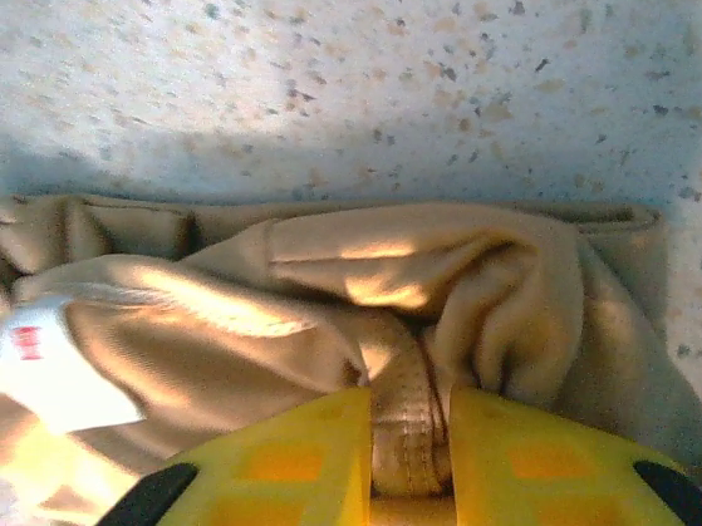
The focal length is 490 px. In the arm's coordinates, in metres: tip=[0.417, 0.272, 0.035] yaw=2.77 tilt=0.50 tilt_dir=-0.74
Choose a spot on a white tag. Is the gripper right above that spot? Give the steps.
White tag: at (45, 374)
Spot straight below the gripper: (411, 412)
Offset right in the picture ≈ -0.081 m
Offset up in the picture ≈ -0.002 m
Picture right, in the arm's axes = (cos(yaw), sin(yaw)) = (cos(2.77), sin(2.77)) = (-0.932, 0.363)
Picture up, in the arm's axes = (-sin(yaw), cos(yaw)) = (-0.363, -0.932)
Move = offset right × picture right + offset up × picture up = -0.081 × (-0.932, 0.363) + (-0.002) × (-0.363, -0.932) = (0.076, -0.028) m
Goal = tip + move = (0.417, 0.272) + (0.076, -0.028) = (0.493, 0.244) m
Length of the move = √(0.076² + (-0.028)²) = 0.081 m
Lined up (within 0.02 m)? 0.081 ≥ 0.02, so no
